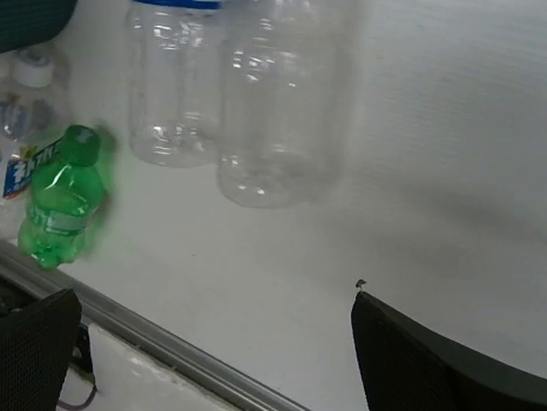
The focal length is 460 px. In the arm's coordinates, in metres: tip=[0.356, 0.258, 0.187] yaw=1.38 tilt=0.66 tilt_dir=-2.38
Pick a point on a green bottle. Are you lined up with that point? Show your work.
Green bottle: pixel (65, 187)
Going straight down, the gripper lands at: (381, 149)
Error right in the picture ≈ -0.246 m
Error up in the picture ≈ -0.064 m
Picture right, in the arm's axes = (cos(yaw), sin(yaw)) = (cos(1.38), sin(1.38)) = (0.190, 0.982)
Picture up, in the arm's axes = (-sin(yaw), cos(yaw)) = (-0.982, 0.190)
Move = error right × picture right + error up × picture up = -0.246 × (0.190, 0.982) + (-0.064) × (-0.982, 0.190) = (0.016, -0.254) m
Target = tip + move = (0.356, 0.258) + (0.016, -0.254) = (0.372, 0.004) m
Distance to move = √(0.016² + (-0.254)²) = 0.255 m
Lined up (within 0.02 m)? 0.255 ≥ 0.02, so no
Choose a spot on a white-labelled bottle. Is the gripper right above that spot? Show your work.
White-labelled bottle: pixel (24, 114)
Going straight down, the gripper lands at: (381, 149)
Error right in the picture ≈ -0.286 m
Error up in the picture ≈ -0.008 m (measured in the arm's xy plane; from this camera angle, the point appears above the landing spot)
Picture right, in the arm's axes = (cos(yaw), sin(yaw)) = (cos(1.38), sin(1.38)) = (0.190, 0.982)
Picture up, in the arm's axes = (-sin(yaw), cos(yaw)) = (-0.982, 0.190)
Move = error right × picture right + error up × picture up = -0.286 × (0.190, 0.982) + (-0.008) × (-0.982, 0.190) = (-0.046, -0.282) m
Target = tip + move = (0.356, 0.258) + (-0.046, -0.282) = (0.310, -0.024) m
Distance to move = √((-0.046)² + (-0.282)²) = 0.286 m
Lined up (within 0.02 m)? 0.286 ≥ 0.02, so no
